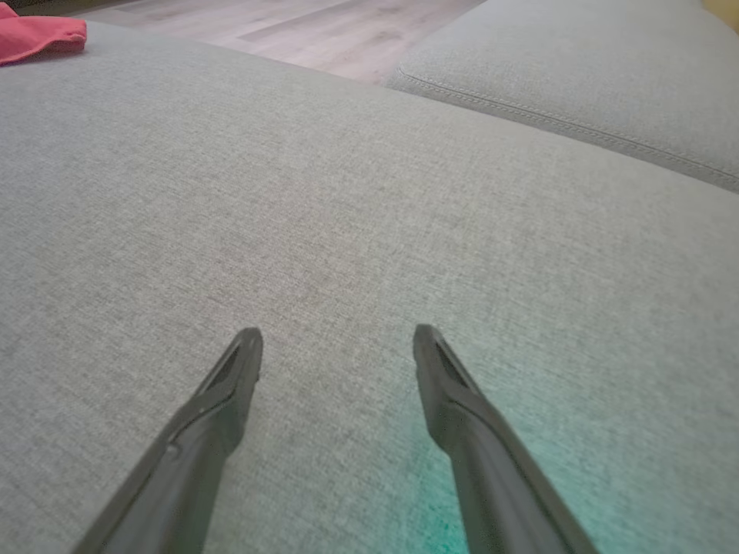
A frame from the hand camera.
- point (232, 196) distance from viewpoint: 7 inches
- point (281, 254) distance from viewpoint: 6 inches
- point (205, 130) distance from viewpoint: 8 inches
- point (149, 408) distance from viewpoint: 4 inches
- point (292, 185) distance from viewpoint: 7 inches
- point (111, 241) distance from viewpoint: 5 inches
